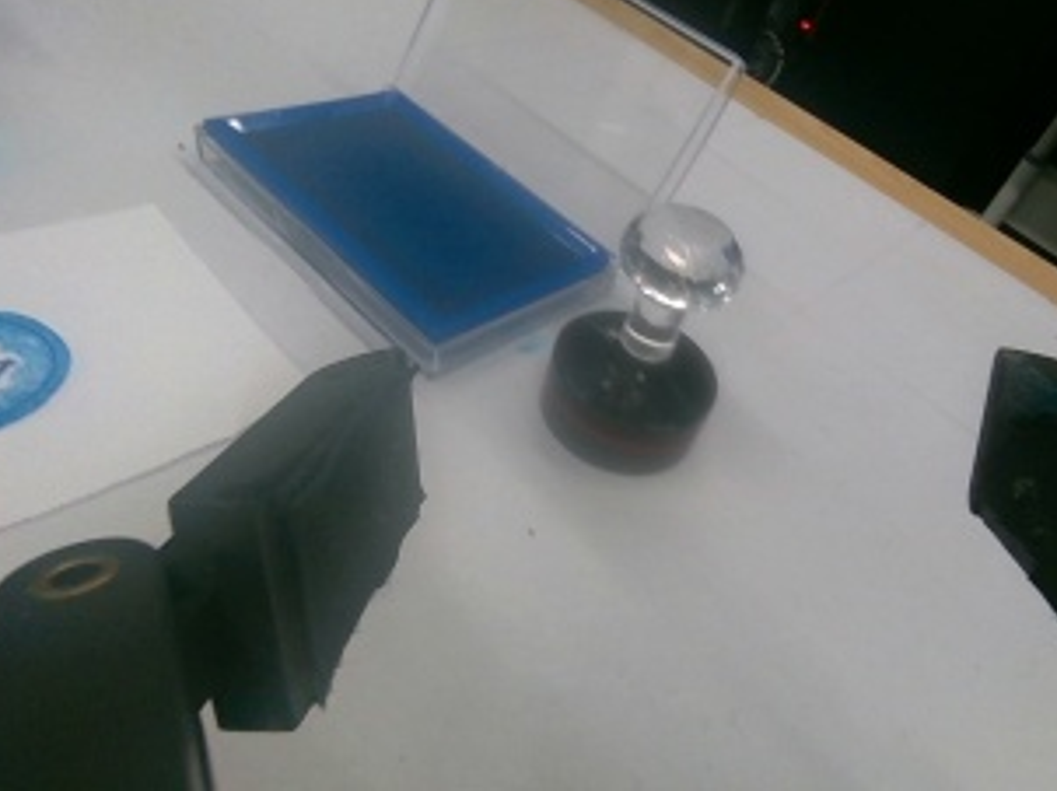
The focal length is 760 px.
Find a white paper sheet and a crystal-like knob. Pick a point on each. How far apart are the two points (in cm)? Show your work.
White paper sheet: at (180, 372), depth: about 21.0 cm
Crystal-like knob: at (680, 250), depth: about 20.2 cm
Gap in the image plane: about 14.3 cm
Depth gap = 21.0 - 20.2 = 0.8 cm
Straight-line distance = sqrt(gap in the image plane^2 + depth gap^2) = sqrt(14.3^2 + 0.8^2) = 14.3 cm
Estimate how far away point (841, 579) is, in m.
0.227
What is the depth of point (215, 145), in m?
0.267
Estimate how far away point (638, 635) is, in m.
0.194
